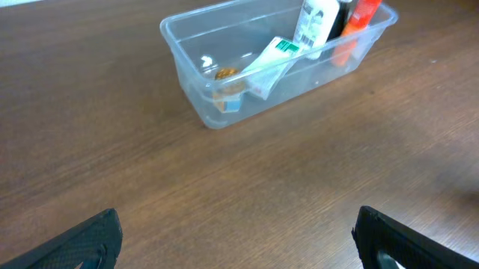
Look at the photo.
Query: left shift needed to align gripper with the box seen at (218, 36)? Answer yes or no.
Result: Yes
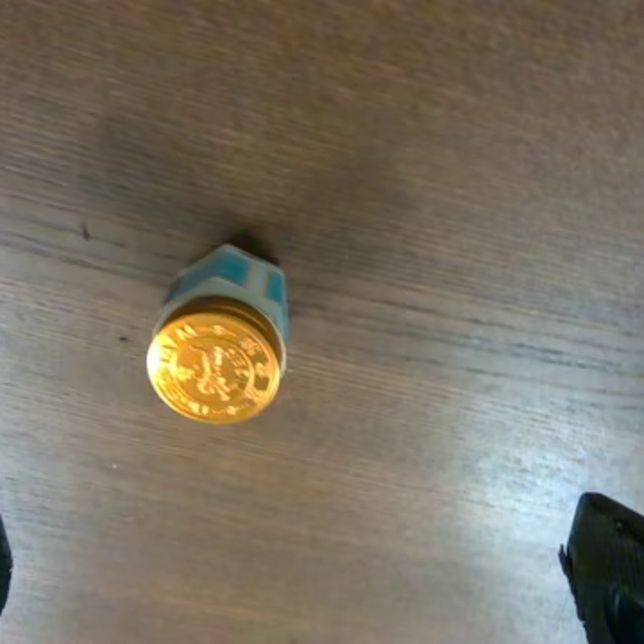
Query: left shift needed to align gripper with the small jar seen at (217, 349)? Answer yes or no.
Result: Yes
